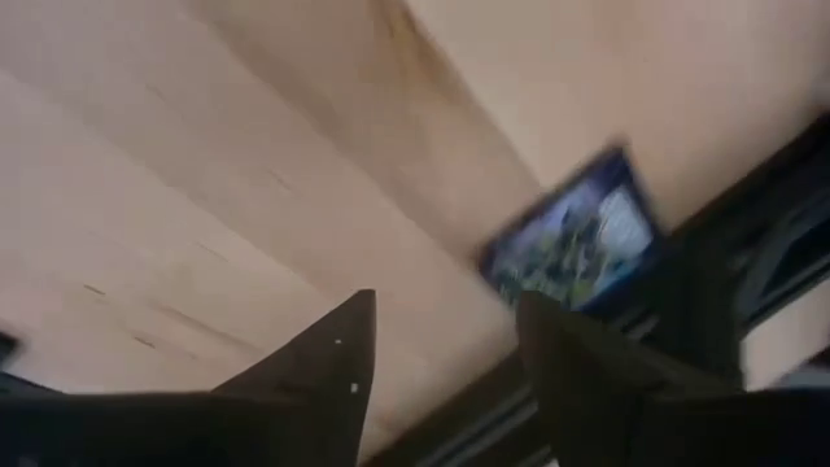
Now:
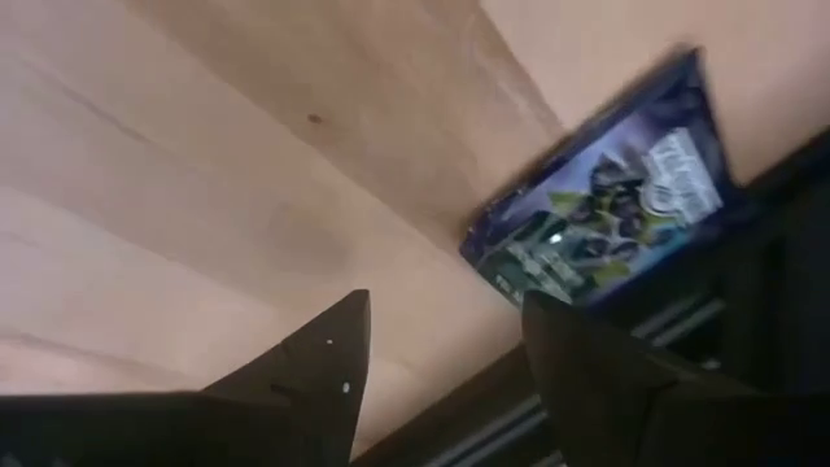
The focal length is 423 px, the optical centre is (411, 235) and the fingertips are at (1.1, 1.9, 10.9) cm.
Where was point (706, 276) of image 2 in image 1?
[646, 294]
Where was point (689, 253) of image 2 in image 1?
[633, 278]
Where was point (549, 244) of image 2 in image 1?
[536, 267]
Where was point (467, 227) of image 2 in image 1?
[480, 253]
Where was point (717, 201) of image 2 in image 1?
[647, 242]
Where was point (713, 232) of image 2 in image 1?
[650, 262]
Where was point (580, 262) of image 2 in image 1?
[558, 281]
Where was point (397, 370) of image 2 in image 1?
[423, 366]
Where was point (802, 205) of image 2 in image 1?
[707, 247]
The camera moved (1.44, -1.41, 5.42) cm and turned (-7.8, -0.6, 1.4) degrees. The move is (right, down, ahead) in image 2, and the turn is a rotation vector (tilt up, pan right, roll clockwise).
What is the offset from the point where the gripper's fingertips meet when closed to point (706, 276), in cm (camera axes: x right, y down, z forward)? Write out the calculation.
Same point in image 1: (646, 294)
Lens distortion: small
Without the rotation = (646, 294) rotated by (7.8, 0.6, -1.4) degrees = (650, 230)
Parallax in x = 650 − 706 = -56 px
Pixels from centre = 650 − 411 = 239 px
Depth = (focal length × move right − pixels from centre × move ahead) ÷ parallax = (423 × 1.44 − 239 × 5.42) ÷ (-56) = (609.12 − 1295.38) ÷ (-56) = -686.26 ÷ (-56) = 12.3 cm
Right of the camera = (x − centre x) × depth ÷ focal length = (706 − 411) × 12.3 ÷ 423 = 8.6 cm
Down from the camera = (y − centre y) × depth ÷ focal length = (276 − 235) × 12.3 ÷ 423 = 1.2 cm
From the fingertips = (right, down, depth) − fingertips = (8.6, 1.2, 12.3) − (1.1, 1.9, 10.9) = (7.5, -0.7, 1.4) cm
If I closed now, would that point be between the fingertips? no
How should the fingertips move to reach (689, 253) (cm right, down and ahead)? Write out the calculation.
Same point in image 1: (633, 278)
Lens distortion: small
Without the rotation = (633, 278) rotated by (7.8, 0.6, -1.4) degrees = (638, 215)
Parallax in x = 638 − 689 = -51 px
Pixels from centre = 638 − 411 = 227 px
Depth = (focal length × move right − pixels from centre × move ahead) ÷ parallax = (423 × 1.44 − 227 × 5.42) ÷ (-51) = (609.12 − 1230.34) ÷ (-51) = -621.22 ÷ (-51) = 12.2 cm
Right of the camera = (x − centre x) × depth ÷ focal length = (689 − 411) × 12.2 ÷ 423 = 8.0 cm
Down from the camera = (y − centre y) × depth ÷ focal length = (253 − 235) × 12.2 ÷ 423 = 0.5 cm
From the fingertips = (right, down, depth) − fingertips = (8.0, 0.5, 12.2) − (1.1, 1.9, 10.9) = (6.9, -1.4, 1.3) cm
If I closed now, would that point be between the fingertips? no
